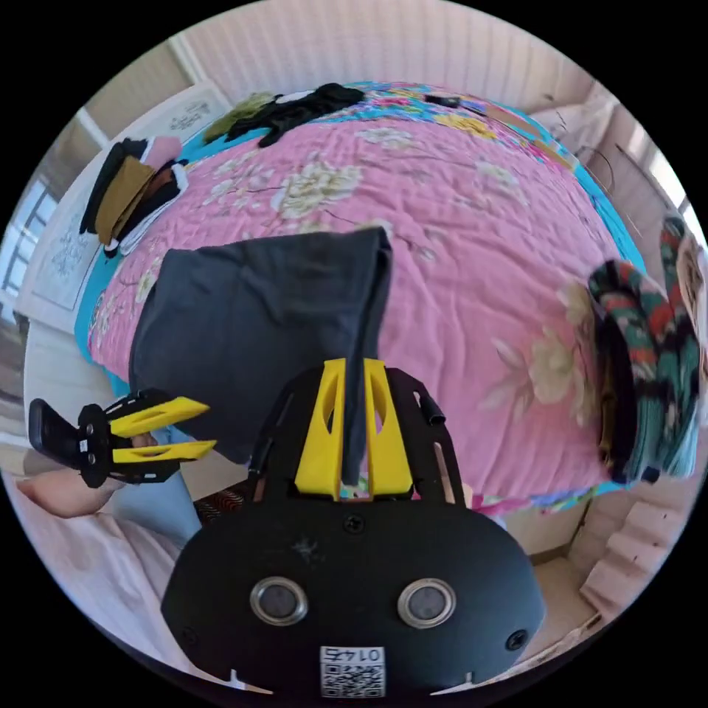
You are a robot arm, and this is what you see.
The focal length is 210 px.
### the surface at (432, 352) further than 4 inches from cam
Yes or no?
yes

### How far from the camera would you say the surface at (206, 244) is? Use inches.
around 11.2 inches

### Tell me how far it is between the surface at (432, 352) and the surface at (206, 244). Use inches.
around 16.3 inches

### Measure the surface at (532, 437) to the surface at (400, 272), straight line. Use inches.
around 9.3 inches

### How long would a straight line from the surface at (523, 369) to the surface at (347, 262) be? Use inches.
around 8.6 inches

### what depth is the surface at (347, 262) at
Use inches.
around 7.5 inches

### What's the camera's distance to the surface at (400, 272)? Use inches.
around 8.4 inches

